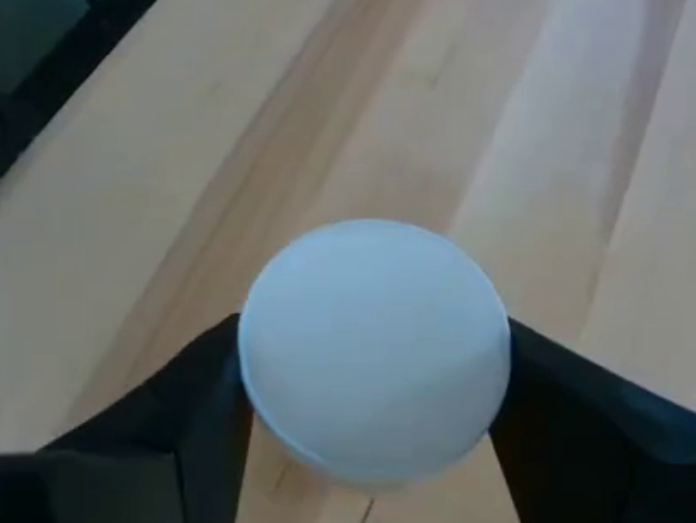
Q1. Tell me if the spot at x=271, y=404 is farther away than the spot at x=19, y=300.
(A) Yes
(B) No
A1. B

Q2. camera to the spot at x=315, y=281 distance pls
(A) 42.9 centimetres
(B) 9.3 centimetres
(C) 4.3 centimetres
(D) 20.0 centimetres
A2. B

Q3. Is it the spot at x=382, y=94 or the spot at x=123, y=356 that's farther from the camera?
(A) the spot at x=382, y=94
(B) the spot at x=123, y=356
A3. A

Q4. Checking: how far is the spot at x=179, y=176 from my camera right now?
(A) 30.1 centimetres
(B) 17.5 centimetres
A4. B

Q5. I need to know if the spot at x=564, y=222 is closer than 9 centimetres to the camera.
(A) No
(B) Yes
A5. A

